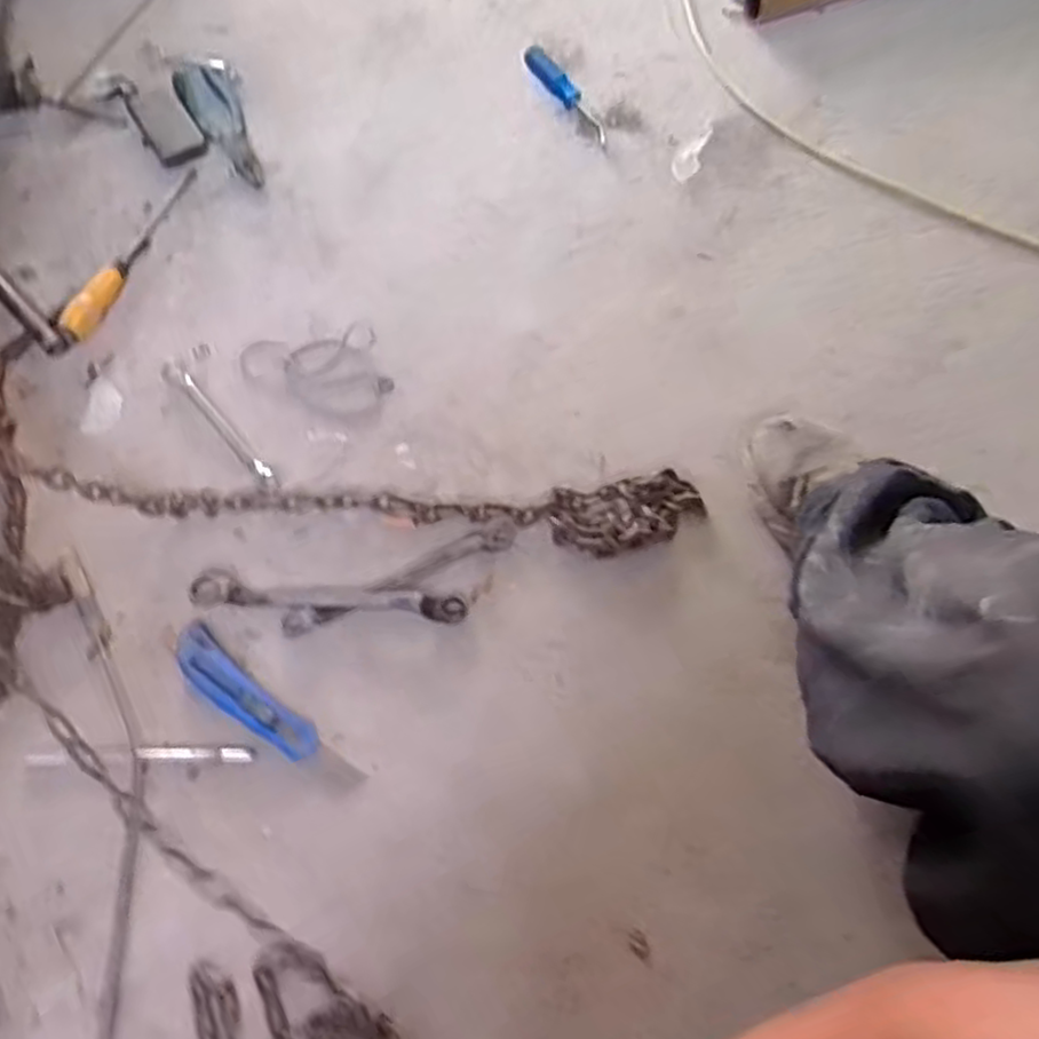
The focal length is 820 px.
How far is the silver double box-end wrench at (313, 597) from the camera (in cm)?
74.7
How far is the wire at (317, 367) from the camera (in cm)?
86.1
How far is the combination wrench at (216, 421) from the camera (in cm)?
83.0
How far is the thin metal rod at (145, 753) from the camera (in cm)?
69.1
